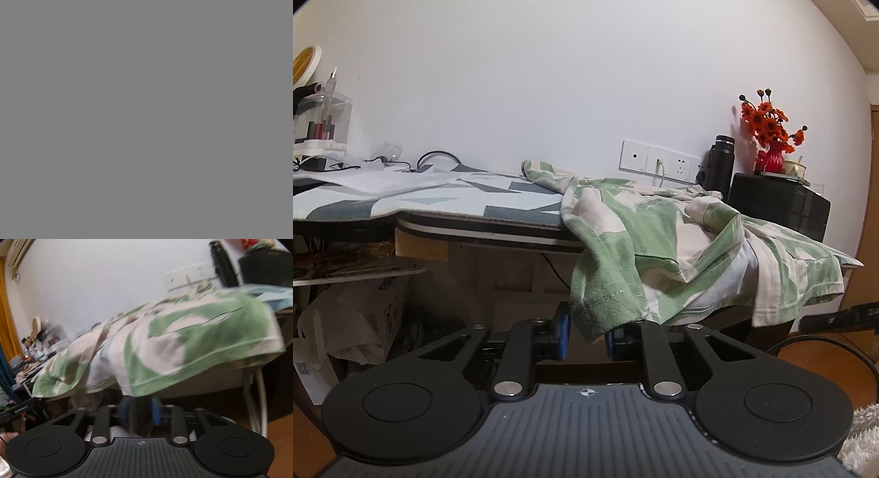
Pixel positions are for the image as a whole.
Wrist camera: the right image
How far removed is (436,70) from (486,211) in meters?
0.749

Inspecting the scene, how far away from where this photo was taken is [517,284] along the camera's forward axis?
2.602 ft

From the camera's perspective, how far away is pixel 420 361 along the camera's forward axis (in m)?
0.064

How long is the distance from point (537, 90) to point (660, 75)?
1.351 ft

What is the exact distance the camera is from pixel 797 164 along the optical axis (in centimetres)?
67.8

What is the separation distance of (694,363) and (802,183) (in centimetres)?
84.4

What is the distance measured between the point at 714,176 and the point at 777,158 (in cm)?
29.5

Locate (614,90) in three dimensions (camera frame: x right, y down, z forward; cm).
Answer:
(8.4, -47.0, 74.8)

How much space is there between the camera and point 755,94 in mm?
845

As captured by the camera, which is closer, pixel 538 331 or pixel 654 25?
pixel 538 331

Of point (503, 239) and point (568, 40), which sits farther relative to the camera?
point (568, 40)

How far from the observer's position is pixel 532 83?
0.692 metres

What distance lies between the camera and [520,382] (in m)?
0.062

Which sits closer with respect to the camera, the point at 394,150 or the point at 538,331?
the point at 538,331

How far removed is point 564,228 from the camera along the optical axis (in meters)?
0.193

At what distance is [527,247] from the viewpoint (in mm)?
186

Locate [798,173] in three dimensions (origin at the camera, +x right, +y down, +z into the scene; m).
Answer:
(0.694, -0.227, 0.671)
